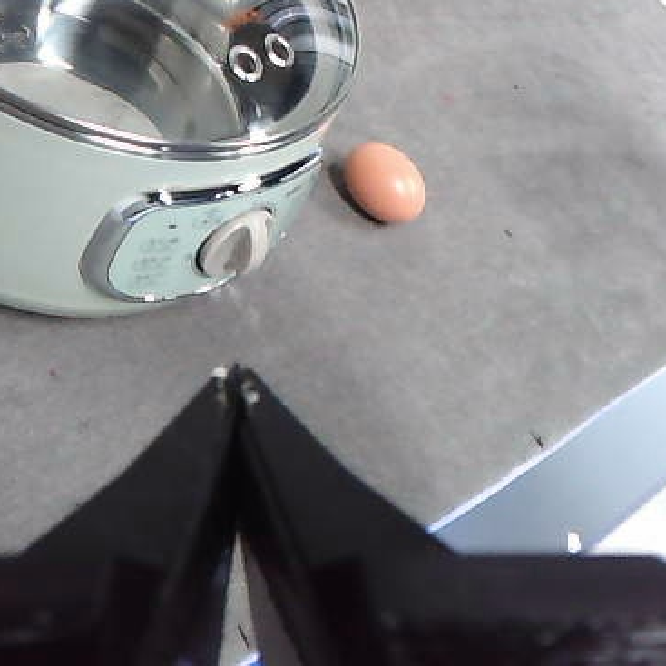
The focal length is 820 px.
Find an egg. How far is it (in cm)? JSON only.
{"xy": [385, 180], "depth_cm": 52.1}
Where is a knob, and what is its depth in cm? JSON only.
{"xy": [235, 249], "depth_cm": 35.6}
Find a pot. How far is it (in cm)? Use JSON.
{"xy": [73, 58], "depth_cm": 48.5}
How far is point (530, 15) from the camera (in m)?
0.801
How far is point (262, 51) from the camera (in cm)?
42.6
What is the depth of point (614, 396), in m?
0.524
